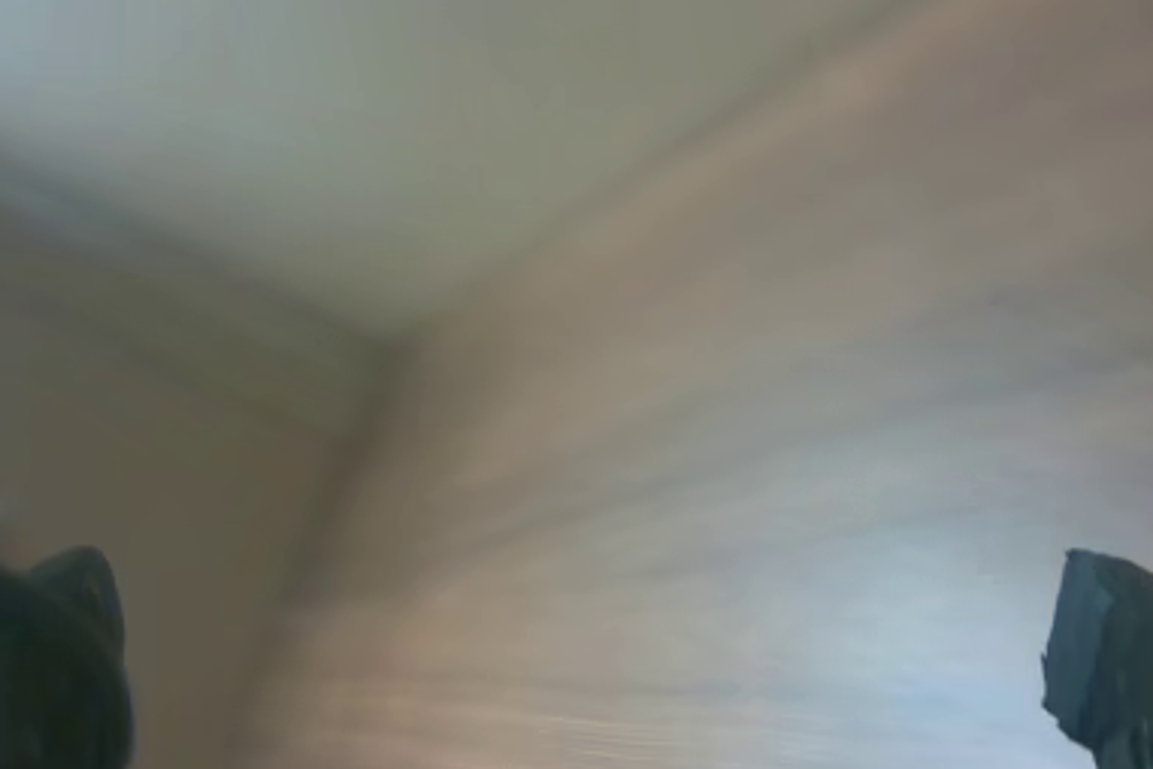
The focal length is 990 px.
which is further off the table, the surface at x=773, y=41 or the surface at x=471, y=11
It's the surface at x=471, y=11.
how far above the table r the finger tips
I'd estimate 21.8 centimetres.
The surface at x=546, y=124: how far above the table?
Its height is 7.7 centimetres.
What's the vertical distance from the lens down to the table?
The camera is at 27.0 centimetres.
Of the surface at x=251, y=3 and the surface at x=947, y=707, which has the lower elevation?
It's the surface at x=947, y=707.
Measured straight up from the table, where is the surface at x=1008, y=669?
It's 0.0 centimetres up.
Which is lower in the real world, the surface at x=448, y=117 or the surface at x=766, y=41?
The surface at x=766, y=41 is lower.
